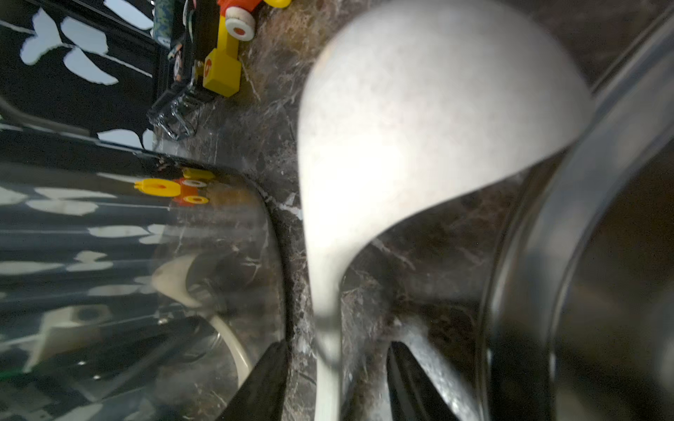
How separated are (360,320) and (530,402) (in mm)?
72

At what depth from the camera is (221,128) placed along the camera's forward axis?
28.8cm

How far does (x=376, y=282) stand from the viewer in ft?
0.40

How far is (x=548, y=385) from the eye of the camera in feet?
0.24

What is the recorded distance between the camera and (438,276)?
0.10 meters

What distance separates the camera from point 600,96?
0.07 metres

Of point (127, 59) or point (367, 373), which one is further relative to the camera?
point (127, 59)

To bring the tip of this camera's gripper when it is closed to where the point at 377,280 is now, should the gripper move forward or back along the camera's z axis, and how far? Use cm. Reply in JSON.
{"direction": "forward", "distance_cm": 2.7}

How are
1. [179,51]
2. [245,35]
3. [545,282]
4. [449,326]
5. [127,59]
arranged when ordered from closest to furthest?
[545,282]
[449,326]
[245,35]
[179,51]
[127,59]

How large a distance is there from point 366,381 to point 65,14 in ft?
3.02

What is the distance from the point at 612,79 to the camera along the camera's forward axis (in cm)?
6.9

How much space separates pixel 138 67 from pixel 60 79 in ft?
0.53

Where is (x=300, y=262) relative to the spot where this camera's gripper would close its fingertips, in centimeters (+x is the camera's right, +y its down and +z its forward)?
(-2.4, -2.0, 7.2)

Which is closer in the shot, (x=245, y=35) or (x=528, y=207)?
(x=528, y=207)

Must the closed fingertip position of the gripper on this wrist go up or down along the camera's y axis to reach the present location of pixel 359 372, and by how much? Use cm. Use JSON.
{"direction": "down", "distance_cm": 2.8}

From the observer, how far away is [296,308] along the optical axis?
168mm

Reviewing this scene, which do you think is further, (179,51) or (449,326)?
(179,51)

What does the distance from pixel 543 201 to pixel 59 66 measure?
0.90 metres

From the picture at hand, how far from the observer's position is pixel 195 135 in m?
0.36

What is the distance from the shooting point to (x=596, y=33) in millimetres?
72

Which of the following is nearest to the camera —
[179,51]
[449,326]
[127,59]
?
[449,326]

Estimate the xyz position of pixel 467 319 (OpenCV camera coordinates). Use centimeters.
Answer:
(5.3, 3.8, 9.3)

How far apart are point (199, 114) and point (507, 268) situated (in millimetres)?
408

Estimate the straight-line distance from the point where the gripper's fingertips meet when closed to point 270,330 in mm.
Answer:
80

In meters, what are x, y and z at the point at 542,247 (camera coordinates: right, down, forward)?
(0.069, 0.009, 0.077)

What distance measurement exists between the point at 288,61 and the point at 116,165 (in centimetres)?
13.8

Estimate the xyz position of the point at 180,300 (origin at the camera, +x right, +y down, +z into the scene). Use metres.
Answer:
(-0.081, 0.041, 0.124)
